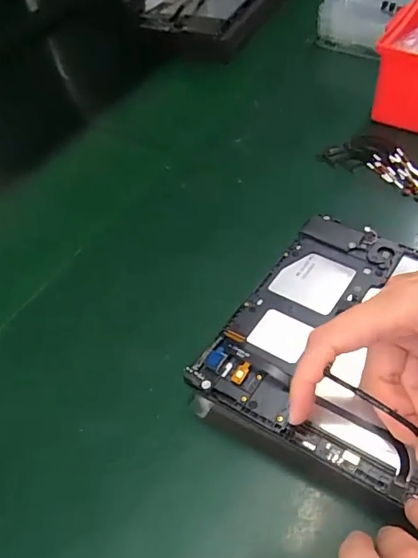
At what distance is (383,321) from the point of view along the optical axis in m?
0.19

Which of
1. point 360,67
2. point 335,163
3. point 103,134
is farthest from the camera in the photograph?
point 360,67

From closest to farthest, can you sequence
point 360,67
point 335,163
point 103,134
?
point 335,163
point 103,134
point 360,67

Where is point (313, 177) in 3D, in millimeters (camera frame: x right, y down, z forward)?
(111, -98, 467)

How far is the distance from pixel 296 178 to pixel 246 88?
6.64 inches

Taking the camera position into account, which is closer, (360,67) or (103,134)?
(103,134)

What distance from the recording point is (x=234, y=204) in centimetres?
46.2

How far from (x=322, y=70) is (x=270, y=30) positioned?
73 mm

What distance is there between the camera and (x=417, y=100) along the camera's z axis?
0.38 meters

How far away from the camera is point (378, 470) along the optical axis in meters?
0.19

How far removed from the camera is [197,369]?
245 mm

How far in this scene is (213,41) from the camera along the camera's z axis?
0.54 meters

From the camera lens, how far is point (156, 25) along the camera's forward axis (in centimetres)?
56.3

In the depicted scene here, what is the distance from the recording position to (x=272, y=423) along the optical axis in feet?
0.72

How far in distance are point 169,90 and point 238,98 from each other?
0.08 meters

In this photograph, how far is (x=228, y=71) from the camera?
1.829 ft

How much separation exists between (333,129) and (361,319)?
1.505ft

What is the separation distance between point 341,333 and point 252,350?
0.219ft

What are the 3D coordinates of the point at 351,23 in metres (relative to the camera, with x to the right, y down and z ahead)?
(0.155, -0.260, 0.494)

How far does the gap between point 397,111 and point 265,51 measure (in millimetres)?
205

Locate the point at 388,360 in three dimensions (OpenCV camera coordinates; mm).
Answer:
(88, 41, 206)
